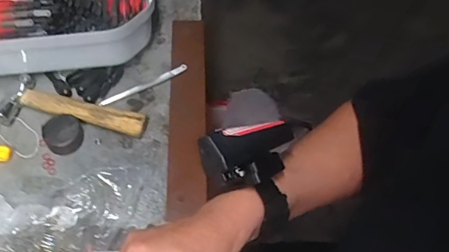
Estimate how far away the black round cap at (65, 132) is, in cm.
44.7
